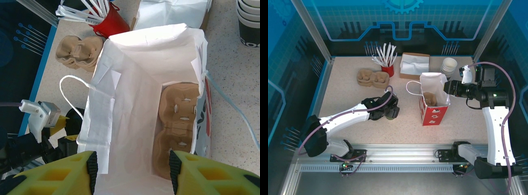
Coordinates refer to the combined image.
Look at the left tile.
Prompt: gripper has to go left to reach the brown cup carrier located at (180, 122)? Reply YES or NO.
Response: NO

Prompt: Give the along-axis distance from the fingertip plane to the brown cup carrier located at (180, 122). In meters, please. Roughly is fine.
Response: 0.23m along the approach axis.

